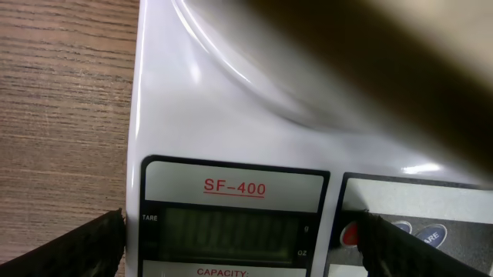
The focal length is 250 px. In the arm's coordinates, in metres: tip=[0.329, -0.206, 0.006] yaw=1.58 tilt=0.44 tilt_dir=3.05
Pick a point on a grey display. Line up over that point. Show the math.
Grey display: at (223, 231)
Where the gripper would land: (244, 227)
Offset right in the picture ≈ -0.008 m
Offset up in the picture ≈ -0.001 m
Picture right, in the arm's axes = (cos(yaw), sin(yaw)) = (cos(1.58), sin(1.58)) = (-0.009, 1.000)
Picture up, in the arm's axes = (-sin(yaw), cos(yaw)) = (-1.000, -0.009)
Move = offset right × picture right + offset up × picture up = -0.008 × (-0.009, 1.000) + (-0.001) × (-1.000, -0.009) = (0.001, -0.008) m
Goal = tip + move = (0.329, -0.206) + (0.001, -0.008) = (0.330, -0.214) m
Length of the move = √(0.001² + (-0.008)²) = 0.008 m
Lined up before moving (within 0.02 m)? 0.008 < 0.02, so yes
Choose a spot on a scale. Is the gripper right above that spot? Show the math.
Scale: at (230, 115)
Where the gripper would land: (244, 227)
Offset right in the picture ≈ -0.006 m
Offset up in the picture ≈ 0.042 m
Picture right, in the arm's axes = (cos(yaw), sin(yaw)) = (cos(1.58), sin(1.58)) = (-0.009, 1.000)
Picture up, in the arm's axes = (-sin(yaw), cos(yaw)) = (-1.000, -0.009)
Move = offset right × picture right + offset up × picture up = -0.006 × (-0.009, 1.000) + 0.042 × (-1.000, -0.009) = (-0.042, -0.006) m
Goal = tip + move = (0.329, -0.206) + (-0.042, -0.006) = (0.287, -0.212) m
Length of the move = √((-0.042)² + (-0.006)²) = 0.042 m
Lined up (within 0.02 m)? 0.042 ≥ 0.02, so no
